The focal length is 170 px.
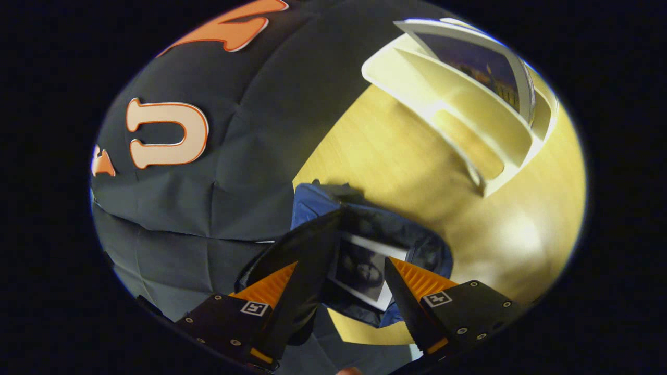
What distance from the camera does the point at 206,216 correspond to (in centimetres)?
51.7

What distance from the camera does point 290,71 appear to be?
27.5 cm

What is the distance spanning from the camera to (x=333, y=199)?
1.024 feet

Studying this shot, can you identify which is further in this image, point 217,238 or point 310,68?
point 217,238

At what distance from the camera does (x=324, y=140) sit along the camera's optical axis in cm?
55.0

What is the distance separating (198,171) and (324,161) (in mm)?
451

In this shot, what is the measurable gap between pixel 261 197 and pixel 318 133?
0.366 meters

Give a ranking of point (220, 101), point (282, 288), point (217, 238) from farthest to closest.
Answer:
point (217, 238) > point (220, 101) > point (282, 288)

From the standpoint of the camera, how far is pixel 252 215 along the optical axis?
64.4cm

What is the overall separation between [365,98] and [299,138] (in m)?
0.252

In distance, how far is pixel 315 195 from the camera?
349mm

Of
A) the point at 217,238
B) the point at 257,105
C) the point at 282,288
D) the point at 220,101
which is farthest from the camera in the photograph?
the point at 217,238

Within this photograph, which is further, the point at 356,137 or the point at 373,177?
the point at 356,137

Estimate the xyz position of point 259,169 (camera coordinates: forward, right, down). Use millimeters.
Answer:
(550, -267, -96)

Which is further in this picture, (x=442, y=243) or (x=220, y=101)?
(x=220, y=101)

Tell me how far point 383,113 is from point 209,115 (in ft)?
1.456

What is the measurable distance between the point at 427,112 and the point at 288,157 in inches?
18.36

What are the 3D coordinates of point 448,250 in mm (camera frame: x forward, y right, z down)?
(217, 192, 111)

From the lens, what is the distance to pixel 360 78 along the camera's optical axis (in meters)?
0.362

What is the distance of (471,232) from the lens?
20.0 centimetres

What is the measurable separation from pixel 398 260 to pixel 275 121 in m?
0.456

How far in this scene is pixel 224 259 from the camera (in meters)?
0.524

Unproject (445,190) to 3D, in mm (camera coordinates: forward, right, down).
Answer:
(248, 196, -5)
